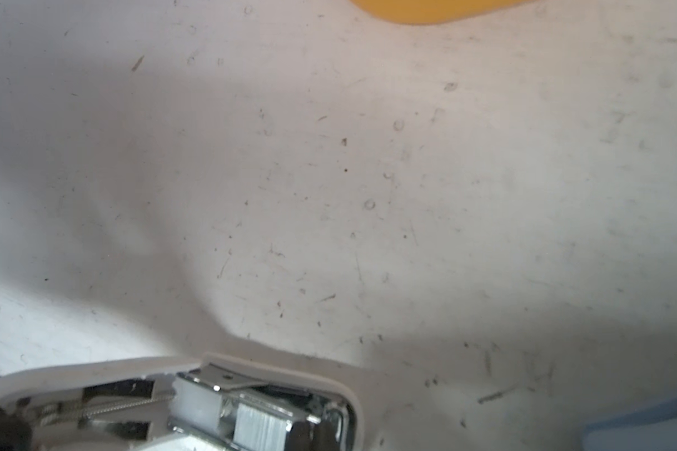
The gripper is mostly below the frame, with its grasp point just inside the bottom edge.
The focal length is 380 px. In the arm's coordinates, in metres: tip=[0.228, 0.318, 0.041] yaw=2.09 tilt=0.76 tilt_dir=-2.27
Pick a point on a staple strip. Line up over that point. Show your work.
Staple strip: at (262, 429)
Where the gripper would land: (328, 419)
Offset right in the picture ≈ -0.018 m
Offset up in the picture ≈ -0.002 m
Picture right, in the arm's axes = (cos(yaw), sin(yaw)) = (cos(2.09), sin(2.09)) = (-0.496, 0.868)
Picture up, in the arm's axes = (-sin(yaw), cos(yaw)) = (-0.868, -0.496)
Move = offset right × picture right + offset up × picture up = -0.018 × (-0.496, 0.868) + (-0.002) × (-0.868, -0.496) = (0.011, -0.015) m
Goal = tip + move = (0.228, 0.318) + (0.011, -0.015) = (0.239, 0.303) m
Length of the move = √(0.011² + (-0.015)²) = 0.019 m
Lined up before the move (within 0.02 m)? 0.019 < 0.02, so yes
